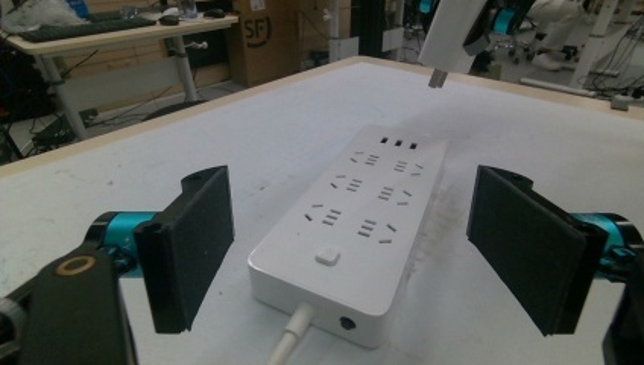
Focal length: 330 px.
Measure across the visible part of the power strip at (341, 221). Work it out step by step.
Real span: about 8.5 cm
Edges: (294, 205), (413, 247)
Span in pixels = sqrt((413 - 294)^2 + (247 - 205)^2) = 126 px
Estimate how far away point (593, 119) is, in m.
0.429
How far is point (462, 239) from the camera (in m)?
0.247
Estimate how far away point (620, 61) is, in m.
2.631
